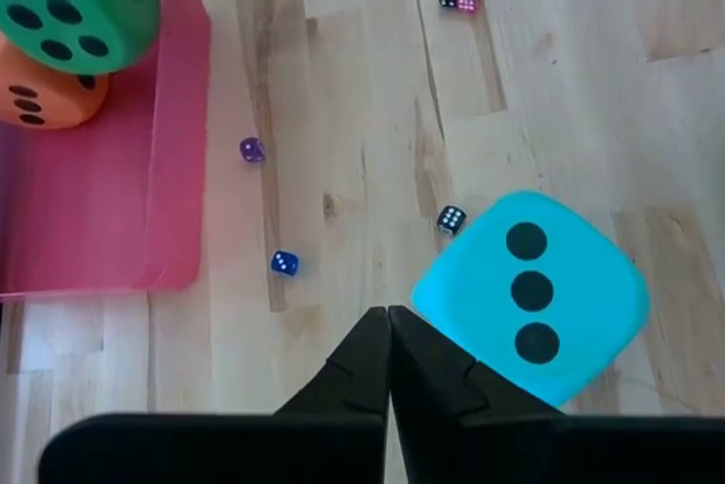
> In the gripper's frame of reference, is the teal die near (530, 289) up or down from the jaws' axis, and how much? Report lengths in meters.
0.024 down
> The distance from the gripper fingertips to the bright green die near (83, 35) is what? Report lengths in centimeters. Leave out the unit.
29.1
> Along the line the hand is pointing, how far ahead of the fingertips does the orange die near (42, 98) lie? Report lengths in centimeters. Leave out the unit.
23.9
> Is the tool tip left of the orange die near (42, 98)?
no
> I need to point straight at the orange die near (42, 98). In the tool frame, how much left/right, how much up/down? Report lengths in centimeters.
23.8 to the left / 4.9 up
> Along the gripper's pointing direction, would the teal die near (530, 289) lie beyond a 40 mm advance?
yes
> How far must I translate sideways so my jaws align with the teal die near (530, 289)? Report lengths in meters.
0.066 to the right
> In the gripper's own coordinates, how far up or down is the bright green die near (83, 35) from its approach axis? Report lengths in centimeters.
8.8 up
